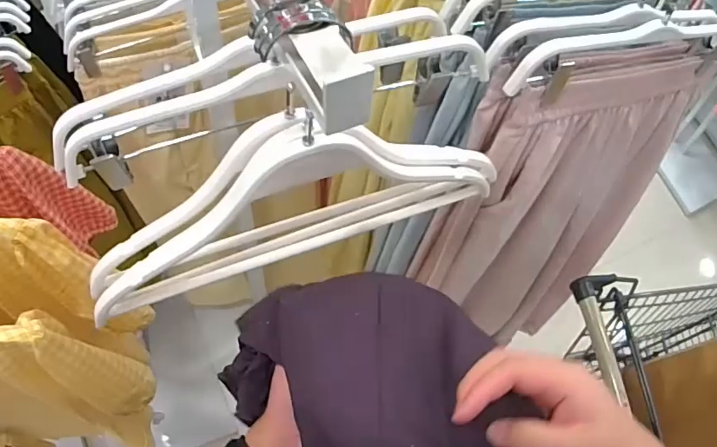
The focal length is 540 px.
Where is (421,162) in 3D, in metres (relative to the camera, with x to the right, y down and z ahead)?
(0.051, -0.050, 0.431)

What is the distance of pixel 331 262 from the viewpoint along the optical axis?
1183 millimetres

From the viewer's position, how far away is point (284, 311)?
373 mm

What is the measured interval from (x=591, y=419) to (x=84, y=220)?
602mm

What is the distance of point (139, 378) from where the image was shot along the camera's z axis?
51.7 cm

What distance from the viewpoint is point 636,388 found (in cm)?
77.1

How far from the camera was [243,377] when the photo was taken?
40.0 cm

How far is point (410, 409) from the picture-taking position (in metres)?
0.330

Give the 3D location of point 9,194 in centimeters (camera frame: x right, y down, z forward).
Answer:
(-37.9, -3.8, 49.5)

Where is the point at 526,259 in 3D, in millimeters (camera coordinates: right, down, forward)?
(266, 54, 811)

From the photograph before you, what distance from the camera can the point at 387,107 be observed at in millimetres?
771

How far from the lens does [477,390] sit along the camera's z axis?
29.1cm

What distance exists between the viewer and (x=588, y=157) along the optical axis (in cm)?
60.8
